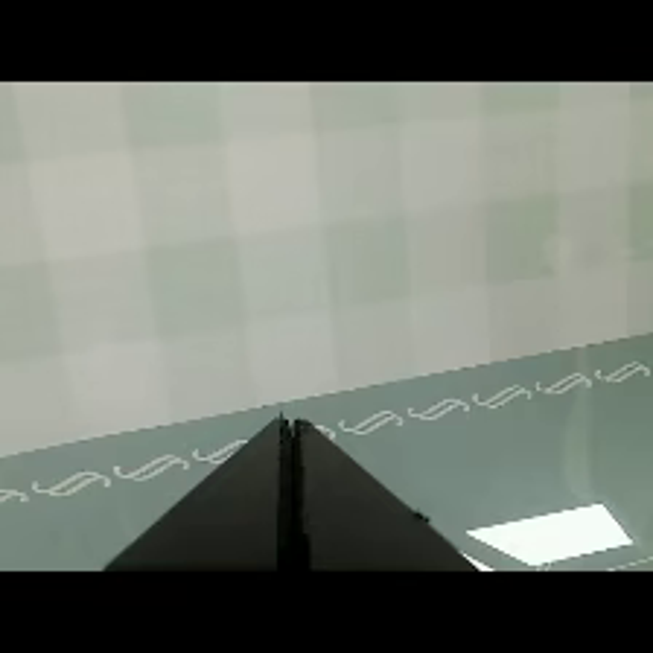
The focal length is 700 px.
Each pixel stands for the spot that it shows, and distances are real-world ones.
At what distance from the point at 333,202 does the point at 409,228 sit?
38 millimetres

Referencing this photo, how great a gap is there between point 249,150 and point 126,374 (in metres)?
0.109

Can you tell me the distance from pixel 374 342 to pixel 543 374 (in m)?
0.093

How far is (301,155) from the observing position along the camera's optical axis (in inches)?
11.77

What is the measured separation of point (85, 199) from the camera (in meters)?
0.282

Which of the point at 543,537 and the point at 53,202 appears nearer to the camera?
the point at 53,202

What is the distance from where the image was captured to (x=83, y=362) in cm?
29.5

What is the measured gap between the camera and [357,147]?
304 mm

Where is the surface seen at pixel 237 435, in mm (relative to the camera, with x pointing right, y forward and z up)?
(-30, 319, -45)

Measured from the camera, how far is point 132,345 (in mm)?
299

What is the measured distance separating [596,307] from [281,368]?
0.535 ft

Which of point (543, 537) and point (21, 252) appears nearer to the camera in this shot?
point (21, 252)

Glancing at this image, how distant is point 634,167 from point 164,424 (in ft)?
0.833

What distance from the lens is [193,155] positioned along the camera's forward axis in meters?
0.288

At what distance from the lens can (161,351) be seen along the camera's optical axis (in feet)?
0.992

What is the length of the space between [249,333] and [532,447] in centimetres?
16.0

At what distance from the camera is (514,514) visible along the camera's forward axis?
0.365 meters

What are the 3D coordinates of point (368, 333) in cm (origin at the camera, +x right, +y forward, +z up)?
(3.0, 32.4, 0.2)

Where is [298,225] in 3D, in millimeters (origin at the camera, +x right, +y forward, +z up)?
(-2, 305, 49)

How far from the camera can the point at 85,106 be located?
0.900 ft
